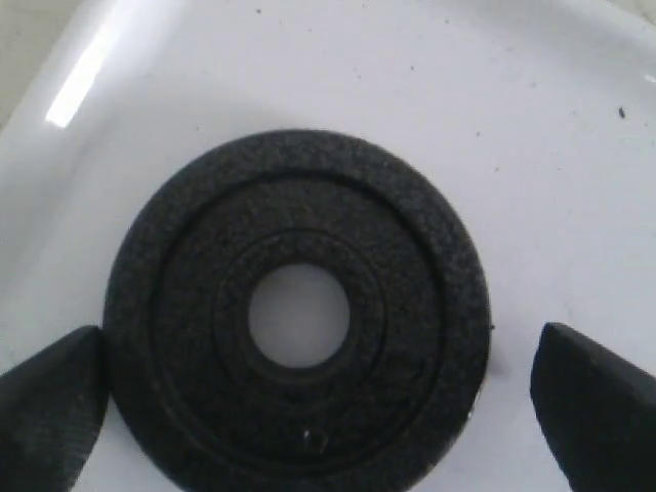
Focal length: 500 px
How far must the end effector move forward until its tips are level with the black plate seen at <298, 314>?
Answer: around 0.9 centimetres
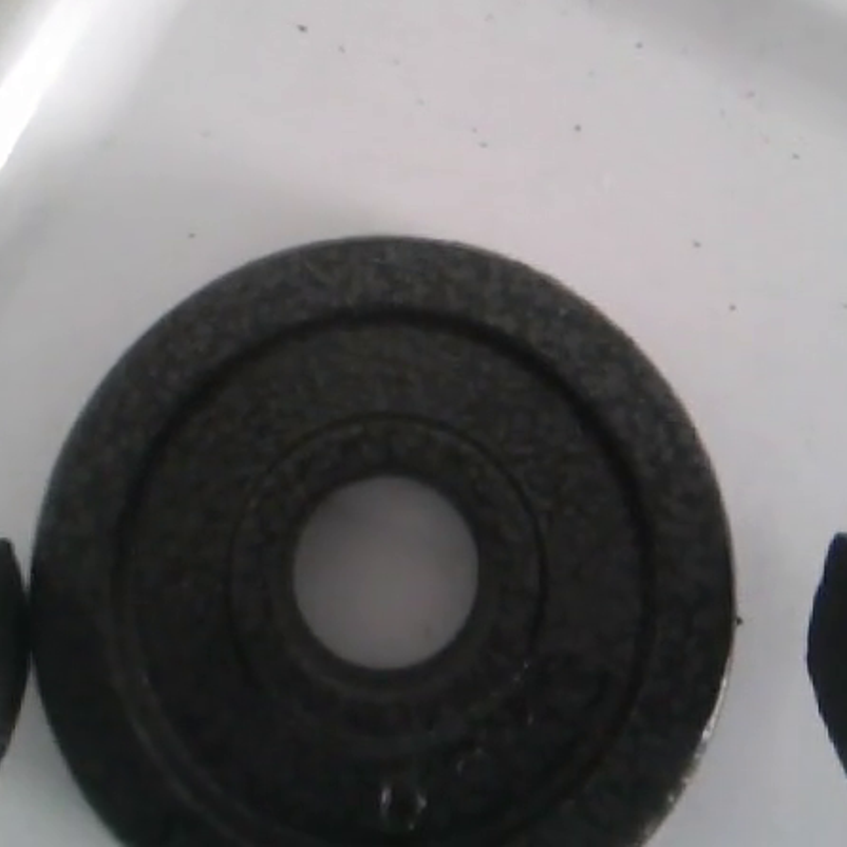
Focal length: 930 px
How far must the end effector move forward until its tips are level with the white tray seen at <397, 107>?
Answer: around 5.1 centimetres
